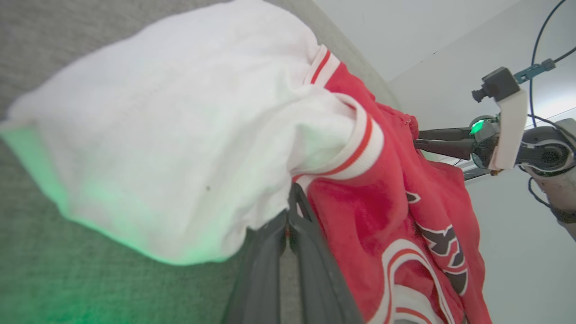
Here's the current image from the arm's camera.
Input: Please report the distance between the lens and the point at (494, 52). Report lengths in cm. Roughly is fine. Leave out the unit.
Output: 71
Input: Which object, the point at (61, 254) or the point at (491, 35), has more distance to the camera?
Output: point at (491, 35)
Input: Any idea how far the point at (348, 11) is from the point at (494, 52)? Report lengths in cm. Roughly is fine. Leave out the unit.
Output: 58
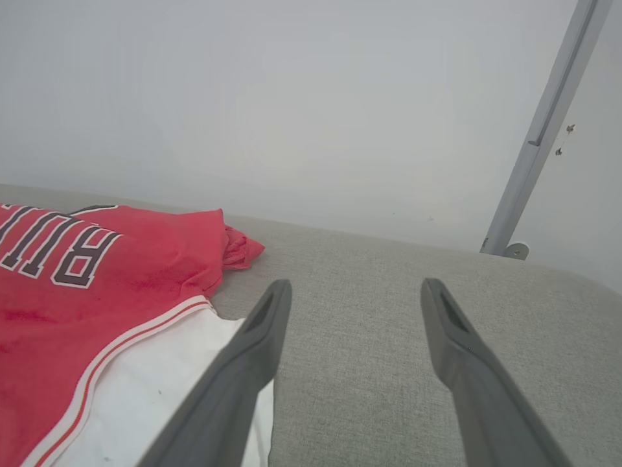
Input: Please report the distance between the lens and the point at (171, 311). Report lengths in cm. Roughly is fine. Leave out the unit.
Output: 27
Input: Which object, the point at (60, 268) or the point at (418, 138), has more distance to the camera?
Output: point at (418, 138)
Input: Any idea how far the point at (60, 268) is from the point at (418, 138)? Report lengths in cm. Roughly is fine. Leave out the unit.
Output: 48
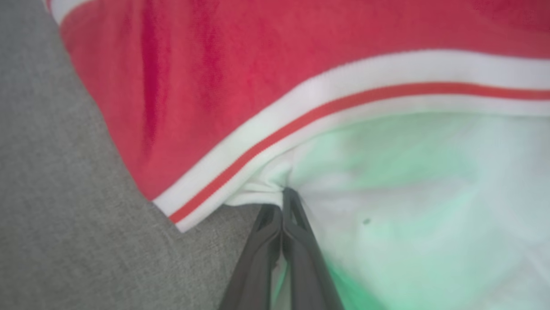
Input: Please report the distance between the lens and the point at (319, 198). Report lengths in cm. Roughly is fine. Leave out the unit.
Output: 9
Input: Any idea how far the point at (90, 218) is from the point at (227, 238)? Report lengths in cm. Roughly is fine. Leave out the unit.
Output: 5
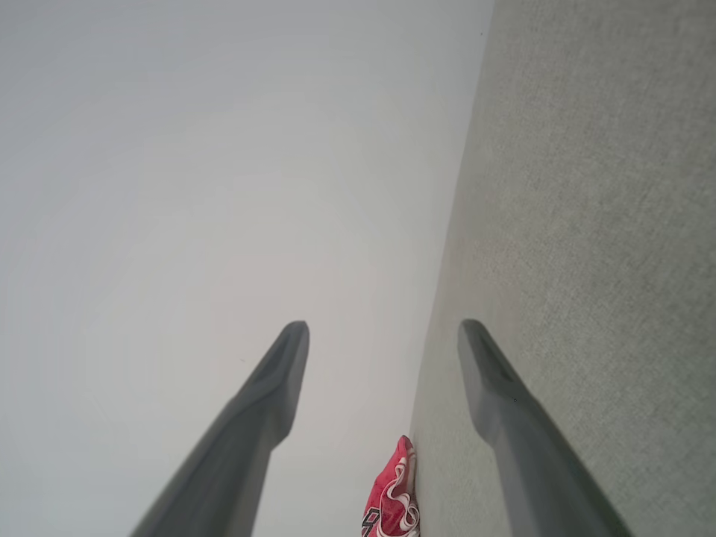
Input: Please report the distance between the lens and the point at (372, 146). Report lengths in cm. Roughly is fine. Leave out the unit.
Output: 59
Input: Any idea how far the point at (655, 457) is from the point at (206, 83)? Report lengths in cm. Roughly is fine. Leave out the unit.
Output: 63
